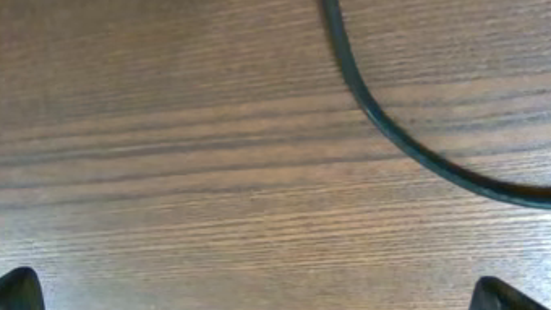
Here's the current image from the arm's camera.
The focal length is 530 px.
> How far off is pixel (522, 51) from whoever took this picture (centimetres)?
18.8
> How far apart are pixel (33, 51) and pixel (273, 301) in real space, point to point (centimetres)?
15.1
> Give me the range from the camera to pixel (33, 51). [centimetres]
22.4
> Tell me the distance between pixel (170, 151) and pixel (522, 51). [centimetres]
14.3
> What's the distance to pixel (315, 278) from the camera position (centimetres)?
22.7
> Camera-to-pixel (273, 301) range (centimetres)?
23.4
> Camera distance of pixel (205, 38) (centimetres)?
20.9
